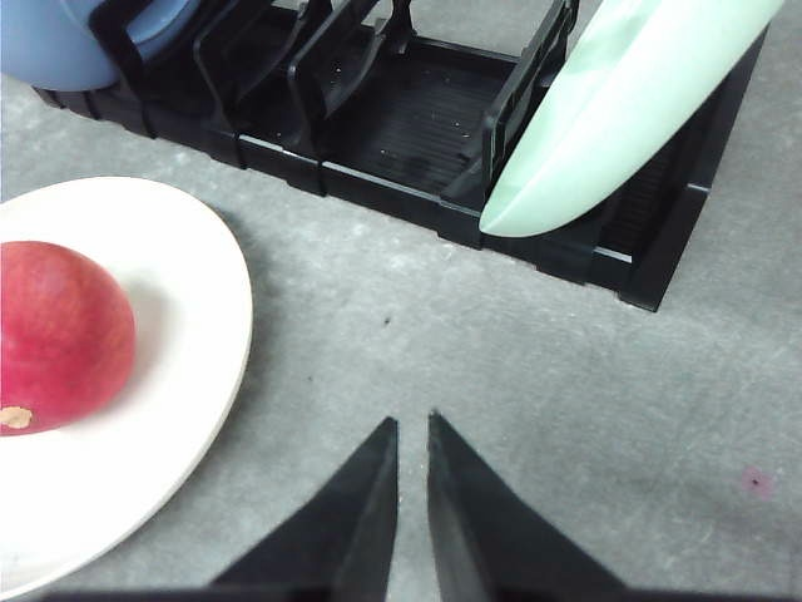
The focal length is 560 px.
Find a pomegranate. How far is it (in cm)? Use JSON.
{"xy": [58, 337], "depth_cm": 21.6}
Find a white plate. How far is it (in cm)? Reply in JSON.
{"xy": [189, 314], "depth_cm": 27.6}
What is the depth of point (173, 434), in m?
0.24
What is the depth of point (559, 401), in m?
0.23
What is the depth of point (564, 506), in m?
0.21
